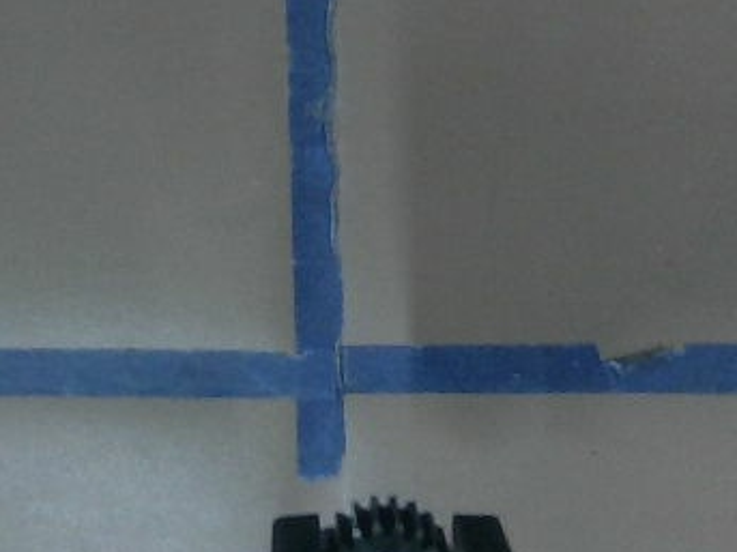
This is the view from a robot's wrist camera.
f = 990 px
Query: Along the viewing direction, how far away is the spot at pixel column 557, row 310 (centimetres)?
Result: ~19.7 centimetres.
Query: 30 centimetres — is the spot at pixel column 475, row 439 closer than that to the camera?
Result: Yes.
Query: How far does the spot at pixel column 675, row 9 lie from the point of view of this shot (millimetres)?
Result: ~187 millimetres.
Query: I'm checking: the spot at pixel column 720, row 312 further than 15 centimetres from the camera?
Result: Yes.
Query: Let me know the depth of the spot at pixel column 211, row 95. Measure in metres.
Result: ~0.194 metres.
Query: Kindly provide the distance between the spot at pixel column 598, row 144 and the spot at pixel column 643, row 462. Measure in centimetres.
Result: ~6.3 centimetres.
